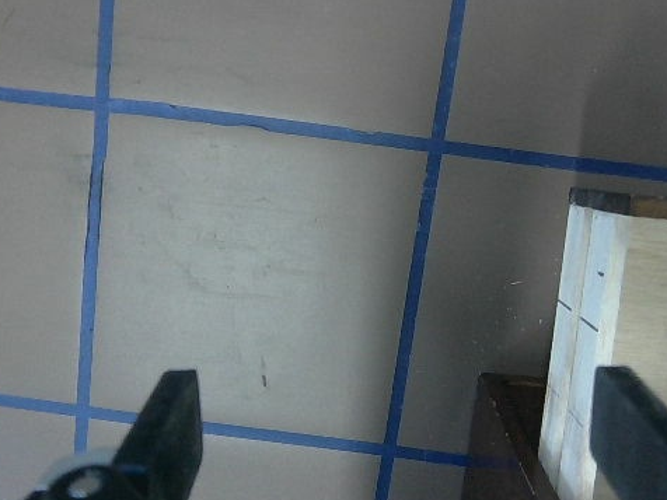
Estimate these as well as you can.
How far back from the lens is the spot at pixel (x=358, y=97)?

453 mm.

Based on this photo, what's the distance between the spot at pixel (x=377, y=265) and the spot at pixel (x=519, y=181)?

117 mm.

distance camera the spot at pixel (x=377, y=265)

478 mm.

